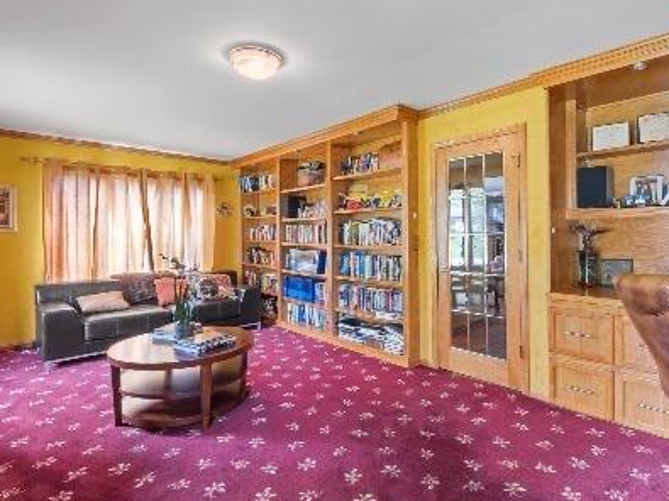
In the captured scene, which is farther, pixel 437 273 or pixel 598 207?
pixel 437 273

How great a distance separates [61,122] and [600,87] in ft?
15.0

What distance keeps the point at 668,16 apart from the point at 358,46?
1573 mm

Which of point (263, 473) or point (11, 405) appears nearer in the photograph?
point (263, 473)

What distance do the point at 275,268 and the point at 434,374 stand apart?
8.89ft

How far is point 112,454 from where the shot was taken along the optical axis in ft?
7.88

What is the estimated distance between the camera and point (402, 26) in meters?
2.11

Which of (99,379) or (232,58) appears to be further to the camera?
(99,379)

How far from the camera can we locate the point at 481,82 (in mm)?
2872

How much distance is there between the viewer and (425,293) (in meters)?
3.72

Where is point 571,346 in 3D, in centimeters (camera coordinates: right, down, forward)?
(156, 62, 268)

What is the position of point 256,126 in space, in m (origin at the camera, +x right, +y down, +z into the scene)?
(-0.74, -1.23, 4.17)

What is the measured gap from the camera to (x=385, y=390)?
319cm

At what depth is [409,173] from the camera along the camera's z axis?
11.9ft

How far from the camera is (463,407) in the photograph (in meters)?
2.82

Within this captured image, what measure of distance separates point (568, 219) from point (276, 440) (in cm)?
240

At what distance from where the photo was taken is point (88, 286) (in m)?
4.63

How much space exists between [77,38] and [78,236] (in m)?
3.03

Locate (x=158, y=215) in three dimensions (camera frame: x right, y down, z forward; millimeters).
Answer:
(-2137, -446, 5393)

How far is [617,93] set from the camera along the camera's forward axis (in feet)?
8.78

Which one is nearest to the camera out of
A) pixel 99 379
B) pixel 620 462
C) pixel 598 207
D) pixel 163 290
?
pixel 620 462

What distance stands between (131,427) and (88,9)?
90.6 inches

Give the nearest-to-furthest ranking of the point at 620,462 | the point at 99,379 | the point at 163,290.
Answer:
the point at 620,462 < the point at 99,379 < the point at 163,290
